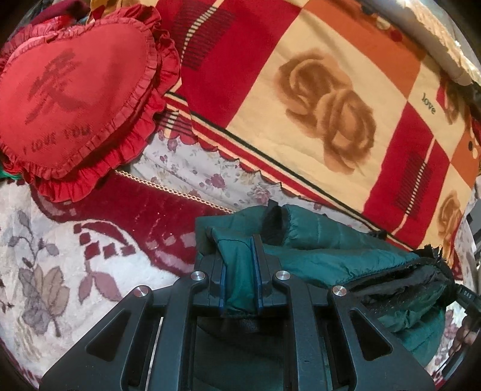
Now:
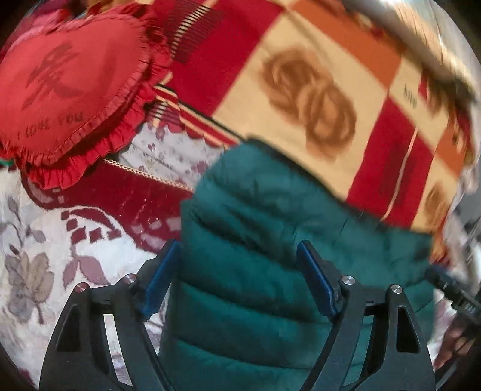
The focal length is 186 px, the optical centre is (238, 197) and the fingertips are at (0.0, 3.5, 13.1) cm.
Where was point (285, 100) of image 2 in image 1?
[302, 108]
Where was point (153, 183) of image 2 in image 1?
[166, 195]
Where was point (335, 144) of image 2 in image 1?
[354, 155]
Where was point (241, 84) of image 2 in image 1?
[256, 93]
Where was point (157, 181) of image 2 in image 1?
[171, 194]
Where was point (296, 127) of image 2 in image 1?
[313, 137]
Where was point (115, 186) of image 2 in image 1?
[128, 199]
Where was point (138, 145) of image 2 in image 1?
[149, 156]
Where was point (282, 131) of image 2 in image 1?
[299, 143]
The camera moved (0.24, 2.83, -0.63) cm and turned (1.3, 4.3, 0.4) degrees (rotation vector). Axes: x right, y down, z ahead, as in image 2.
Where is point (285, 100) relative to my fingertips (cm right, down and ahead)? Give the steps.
Match in image 1: (302, 108)
Lens distortion: too large to triangulate
Estimated depth ≈ 26.9 cm
Right of the camera ≈ 7.7 cm
Down from the camera ≈ -16.0 cm
From the fingertips = (right, down, depth) − fingertips = (7.7, -16.0, 26.9) − (0.0, 3.5, 13.1) = (7.7, -19.5, 13.8) cm
Between the fingers? no
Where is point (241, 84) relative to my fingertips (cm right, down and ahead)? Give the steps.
Match in image 1: (256, 93)
Lens distortion: too large to triangulate
Estimated depth ≈ 25.9 cm
Right of the camera ≈ 0.6 cm
Down from the camera ≈ -18.0 cm
From the fingertips = (right, down, depth) − fingertips = (0.6, -18.0, 25.9) − (0.0, 3.5, 13.1) = (0.6, -21.5, 12.8) cm
Between the fingers? no
